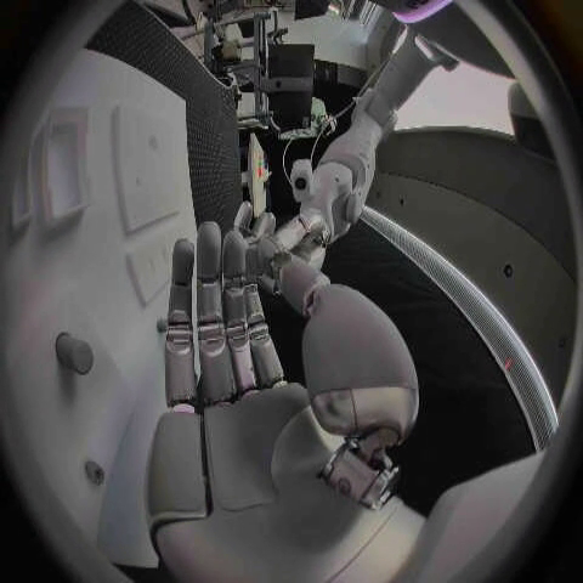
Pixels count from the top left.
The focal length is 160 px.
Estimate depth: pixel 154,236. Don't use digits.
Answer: six inches
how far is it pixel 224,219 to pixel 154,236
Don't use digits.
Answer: eleven inches
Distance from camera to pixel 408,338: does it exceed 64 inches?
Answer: no
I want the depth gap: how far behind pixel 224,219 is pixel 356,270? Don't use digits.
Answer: forty-two inches
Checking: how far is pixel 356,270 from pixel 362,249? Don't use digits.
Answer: eighteen inches
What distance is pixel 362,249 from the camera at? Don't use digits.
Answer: seventy inches
